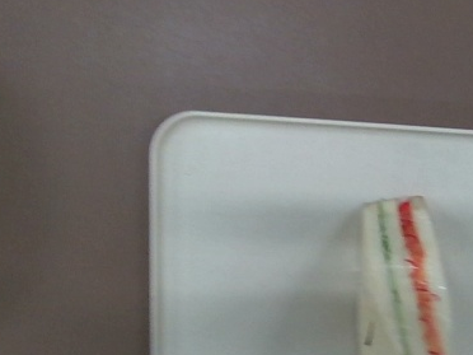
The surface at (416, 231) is 3.9 cm above the work surface.
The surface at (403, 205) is 1.7 cm above the work surface.
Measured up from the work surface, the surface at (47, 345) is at 0.0 cm.
